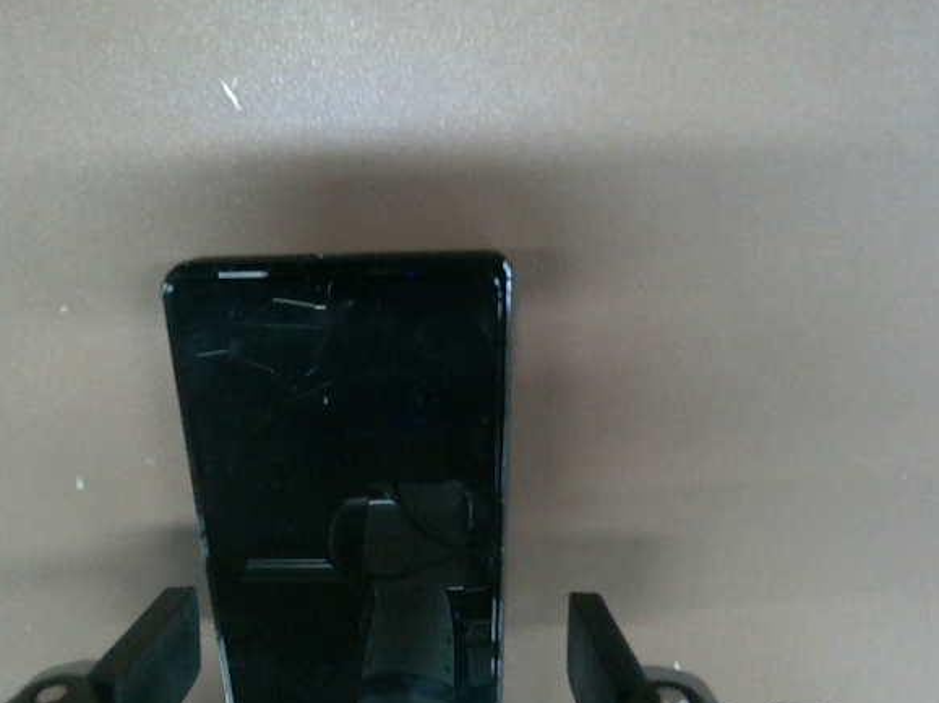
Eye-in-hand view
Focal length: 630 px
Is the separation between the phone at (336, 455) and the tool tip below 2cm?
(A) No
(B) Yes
(A)
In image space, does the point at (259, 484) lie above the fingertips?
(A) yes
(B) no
(A)
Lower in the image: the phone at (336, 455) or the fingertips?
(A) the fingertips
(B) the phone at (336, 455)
(A)
